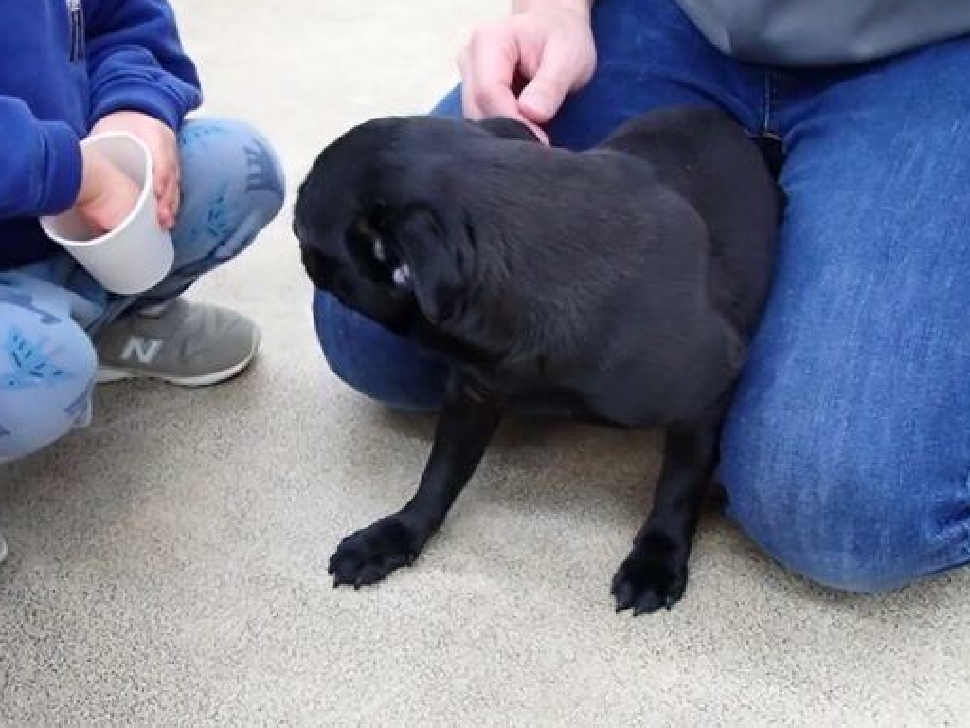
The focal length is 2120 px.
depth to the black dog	1.18 m
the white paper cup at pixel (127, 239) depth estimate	1.29 m
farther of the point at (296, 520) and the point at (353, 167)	The point at (296, 520)
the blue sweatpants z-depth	1.29 m
